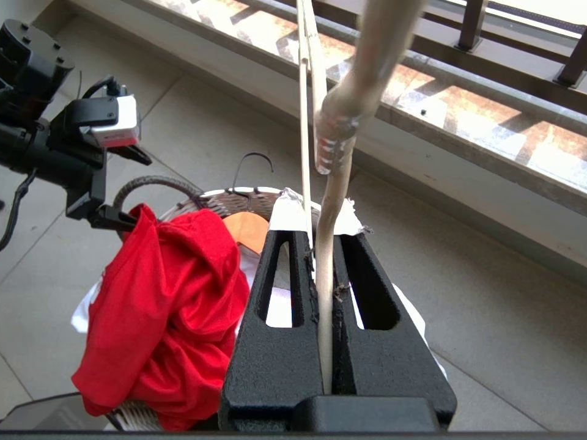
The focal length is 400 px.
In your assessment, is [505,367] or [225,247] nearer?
[225,247]

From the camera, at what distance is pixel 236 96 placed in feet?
3.342

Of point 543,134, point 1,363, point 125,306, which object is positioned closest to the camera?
point 125,306

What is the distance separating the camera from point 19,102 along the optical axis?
329mm

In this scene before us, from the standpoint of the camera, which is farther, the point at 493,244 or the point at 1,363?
the point at 1,363

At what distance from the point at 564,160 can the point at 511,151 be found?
61 millimetres

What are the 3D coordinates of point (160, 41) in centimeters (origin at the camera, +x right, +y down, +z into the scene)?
(-35.5, -47.5, 104.4)

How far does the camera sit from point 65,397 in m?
0.583

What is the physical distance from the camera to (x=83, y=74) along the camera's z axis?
124.7 centimetres

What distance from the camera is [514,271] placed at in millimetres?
745

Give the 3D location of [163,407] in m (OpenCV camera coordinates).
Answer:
(-0.139, 0.201, 0.418)

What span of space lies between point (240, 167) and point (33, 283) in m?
0.613

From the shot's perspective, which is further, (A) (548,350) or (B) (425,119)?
(A) (548,350)

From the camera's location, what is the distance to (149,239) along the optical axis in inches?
17.23

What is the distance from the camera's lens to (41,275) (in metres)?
0.994

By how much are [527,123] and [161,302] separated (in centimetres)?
51.7

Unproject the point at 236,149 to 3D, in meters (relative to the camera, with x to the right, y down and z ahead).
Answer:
(-0.141, -0.176, 0.984)

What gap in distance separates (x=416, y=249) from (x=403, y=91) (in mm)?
333

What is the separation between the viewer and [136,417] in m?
0.462

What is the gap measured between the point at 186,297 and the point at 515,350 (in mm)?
589

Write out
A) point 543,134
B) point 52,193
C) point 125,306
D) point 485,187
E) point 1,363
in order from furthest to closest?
point 52,193
point 1,363
point 485,187
point 543,134
point 125,306

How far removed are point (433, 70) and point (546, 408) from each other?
1.869 ft

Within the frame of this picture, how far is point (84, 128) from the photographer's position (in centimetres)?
37.8
